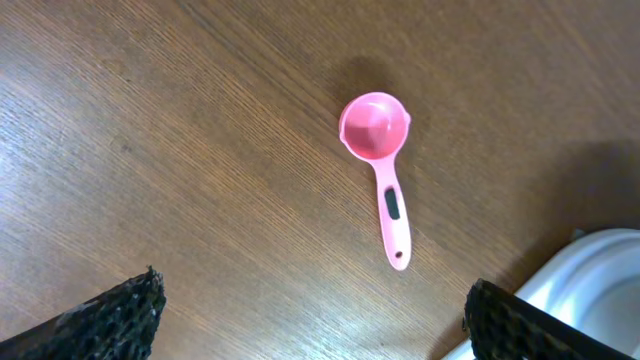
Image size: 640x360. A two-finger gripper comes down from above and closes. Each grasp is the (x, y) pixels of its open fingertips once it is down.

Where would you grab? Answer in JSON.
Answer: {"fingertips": [[358, 188], [408, 180]]}

